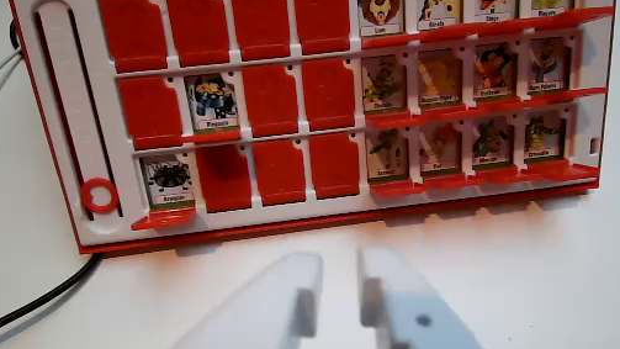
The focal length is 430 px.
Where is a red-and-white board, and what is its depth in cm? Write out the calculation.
Pixel: (61, 122)
Opposite edges: (36, 95), (607, 95)
Span in the image = 607 - 36 = 571 px
Actual span: about 30.8 cm
Distance from the camera = focal length * actual span / span in the image = 430 * 30.8 / 571 = 23.2 cm
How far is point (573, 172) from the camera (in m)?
0.239
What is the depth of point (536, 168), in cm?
24.9
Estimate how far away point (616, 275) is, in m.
0.241
